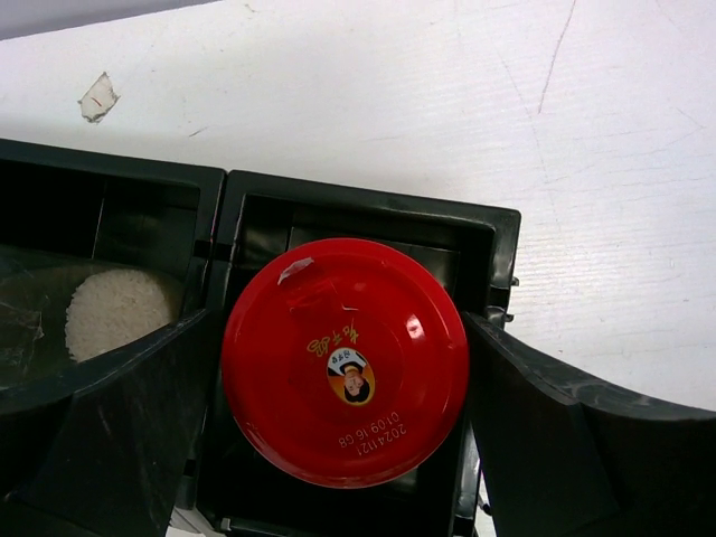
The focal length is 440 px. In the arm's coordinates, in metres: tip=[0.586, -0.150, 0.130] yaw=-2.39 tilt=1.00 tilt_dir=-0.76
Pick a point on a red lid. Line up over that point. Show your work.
Red lid: pixel (344, 355)
Spot straight below the gripper: (333, 322)
Offset right in the image ≈ 0.006 m
Offset up in the image ≈ -0.008 m
Image right, in the arm's axes = (cos(yaw), sin(yaw)) = (cos(-2.39), sin(-2.39)) = (-0.731, -0.683)
Image up, in the arm's axes = (-sin(yaw), cos(yaw)) = (0.683, -0.731)
Move = offset right · image right + offset up · image up = 0.006 · (-0.731, -0.683) + (-0.008) · (0.683, -0.731) = (-0.010, 0.002) m
New position = tip + move = (0.586, -0.150) + (-0.010, 0.002) = (0.576, -0.148) m
Length of the move = √((-0.010)² + 0.002²) = 0.010 m
Lined up before moving (within 0.02 m)? 0.010 < 0.02, so yes
